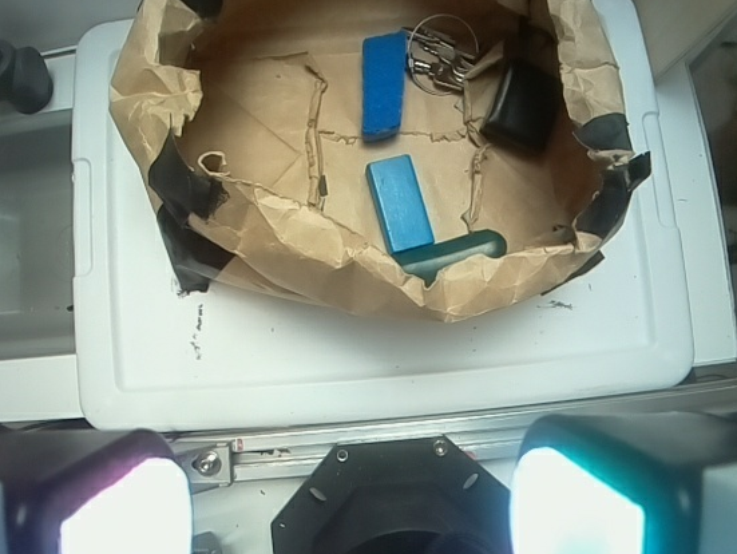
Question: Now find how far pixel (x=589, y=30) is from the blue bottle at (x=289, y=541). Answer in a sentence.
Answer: I'd need a view that shows the blue bottle, and this one doesn't.

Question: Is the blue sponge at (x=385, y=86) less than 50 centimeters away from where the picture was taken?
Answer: Yes

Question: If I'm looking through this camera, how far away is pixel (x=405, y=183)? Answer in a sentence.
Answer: It's 29.4 centimeters away.

